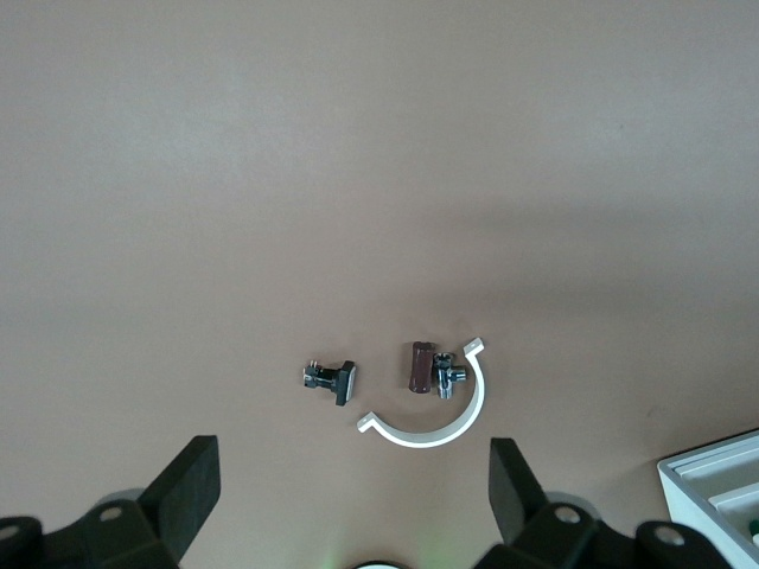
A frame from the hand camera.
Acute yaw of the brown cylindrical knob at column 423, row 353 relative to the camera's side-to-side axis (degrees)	84
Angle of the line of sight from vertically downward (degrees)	14
